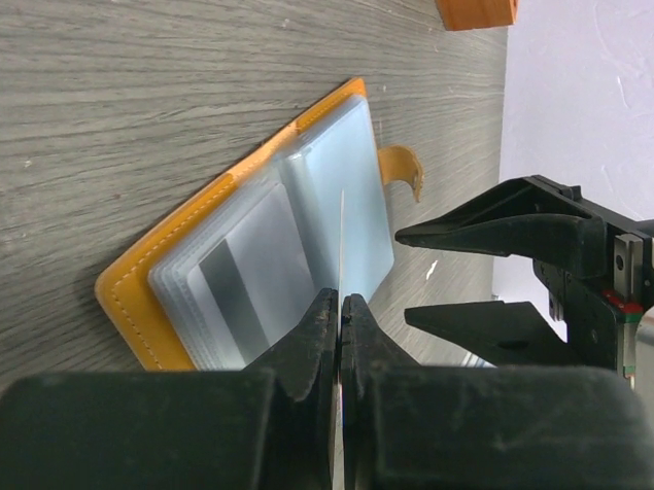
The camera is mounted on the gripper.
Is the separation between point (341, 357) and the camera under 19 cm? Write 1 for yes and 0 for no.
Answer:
1
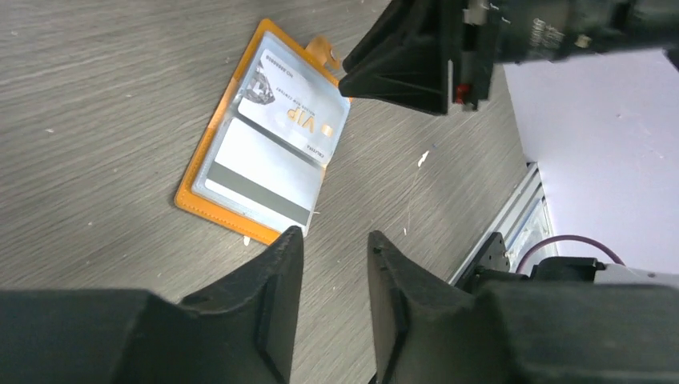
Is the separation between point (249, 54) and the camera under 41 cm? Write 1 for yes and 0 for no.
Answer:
1
